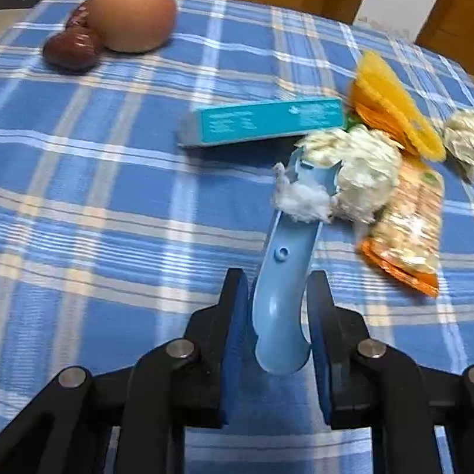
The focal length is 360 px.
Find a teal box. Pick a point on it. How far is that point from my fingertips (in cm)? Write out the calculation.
Where the fingertips would meet: pixel (280, 281), depth ≈ 13.1 cm
Teal box: pixel (228, 123), depth ≈ 17.8 cm
Forward = object depth - fingertip depth = 17.8 - 13.1 = 4.7 cm
Right of the fingertips ≈ -2.6 cm
Down from the fingertips ≈ -6.7 cm
Straight-line distance = √(forward² + right² + down²) = √(4.7² + (-2.6)² + (-6.7)²) = 8.6 cm
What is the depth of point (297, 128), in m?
0.194
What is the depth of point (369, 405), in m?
0.064
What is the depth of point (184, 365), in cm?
7.0
